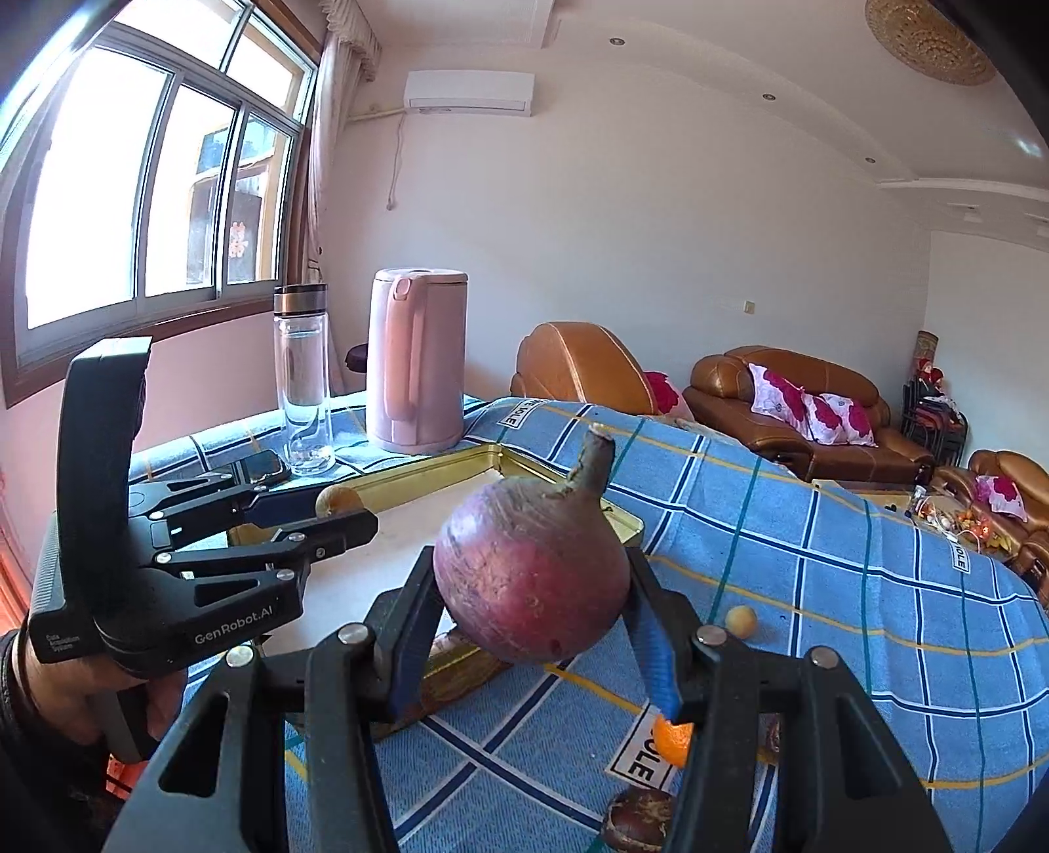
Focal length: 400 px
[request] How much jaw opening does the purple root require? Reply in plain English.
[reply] Width-wise, the purple root comes in at 4.4 cm.
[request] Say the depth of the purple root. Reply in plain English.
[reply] The camera is separated from the purple root by 8.3 cm.
